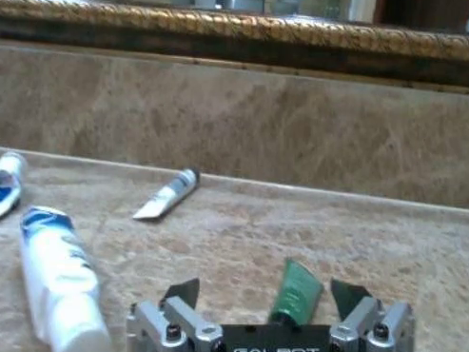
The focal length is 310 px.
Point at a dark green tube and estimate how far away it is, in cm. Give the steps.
Position in the image: (297, 290)
Opposite edges: (278, 290), (318, 302)
Apparent size = √((318 - 278)² + (302 - 290)²) = 42 px
True size ≈ 3.3 cm
Depth = focal length · true size / apparent size = 310 · 3.3 / 42 = 24.4 cm
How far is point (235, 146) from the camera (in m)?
0.464
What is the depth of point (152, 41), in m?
0.445
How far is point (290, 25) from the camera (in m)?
0.410
